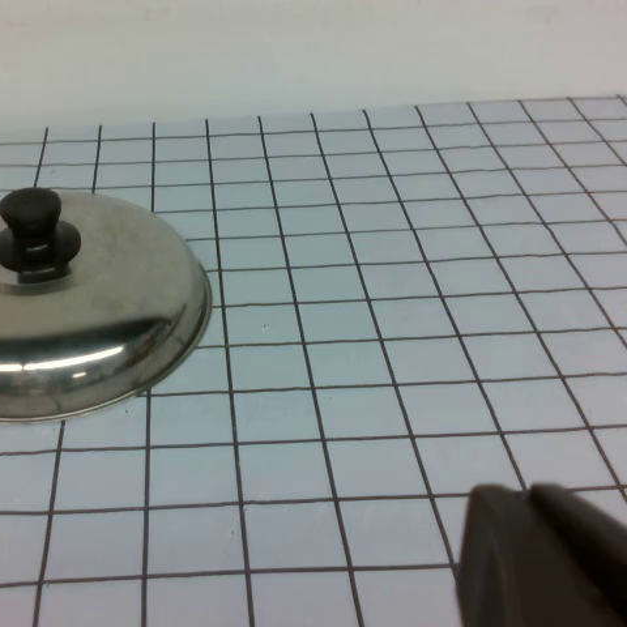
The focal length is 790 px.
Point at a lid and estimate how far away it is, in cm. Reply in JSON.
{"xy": [45, 307], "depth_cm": 45.3}
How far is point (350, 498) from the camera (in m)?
0.41
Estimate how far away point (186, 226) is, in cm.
59.5
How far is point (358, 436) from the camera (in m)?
0.44
